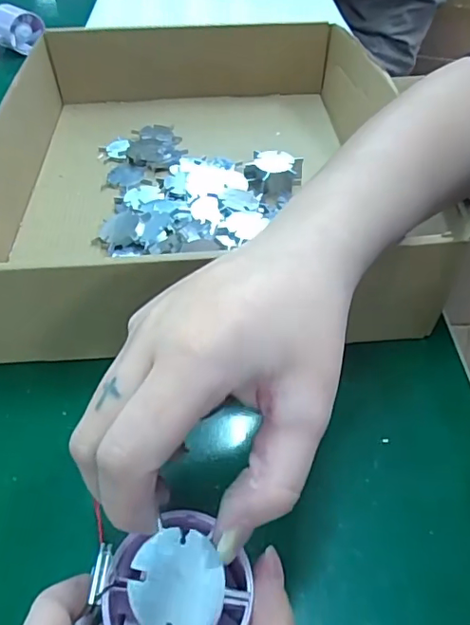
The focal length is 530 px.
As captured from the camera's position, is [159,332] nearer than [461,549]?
Yes

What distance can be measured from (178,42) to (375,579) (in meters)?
0.48

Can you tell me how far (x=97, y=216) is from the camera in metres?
0.42

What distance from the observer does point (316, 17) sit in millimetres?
774

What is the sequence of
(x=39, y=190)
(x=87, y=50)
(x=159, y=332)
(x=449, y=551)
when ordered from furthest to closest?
(x=87, y=50) → (x=39, y=190) → (x=449, y=551) → (x=159, y=332)

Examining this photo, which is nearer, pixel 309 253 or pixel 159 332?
pixel 159 332

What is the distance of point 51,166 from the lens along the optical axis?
0.47 meters

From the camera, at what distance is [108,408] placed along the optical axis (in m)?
0.18

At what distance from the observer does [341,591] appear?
250 mm

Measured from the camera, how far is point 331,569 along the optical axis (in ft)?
0.84

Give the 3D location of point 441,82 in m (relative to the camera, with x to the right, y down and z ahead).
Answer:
(0.124, -0.139, 0.304)

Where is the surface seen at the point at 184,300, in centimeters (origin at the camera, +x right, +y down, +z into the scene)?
(-1.9, -0.5, 19.5)

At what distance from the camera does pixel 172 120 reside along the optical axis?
0.52m

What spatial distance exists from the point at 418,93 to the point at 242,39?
276mm

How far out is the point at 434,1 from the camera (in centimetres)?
94.3

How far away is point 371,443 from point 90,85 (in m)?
0.45

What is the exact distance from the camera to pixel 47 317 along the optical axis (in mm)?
304

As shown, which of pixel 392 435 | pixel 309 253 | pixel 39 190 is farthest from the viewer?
pixel 39 190

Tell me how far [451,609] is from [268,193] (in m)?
0.30

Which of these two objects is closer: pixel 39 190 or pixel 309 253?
pixel 309 253

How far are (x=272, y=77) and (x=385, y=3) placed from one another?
0.55 metres

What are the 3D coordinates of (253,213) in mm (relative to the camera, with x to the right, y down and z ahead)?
(14, -75, 392)

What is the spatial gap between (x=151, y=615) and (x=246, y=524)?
0.137 feet
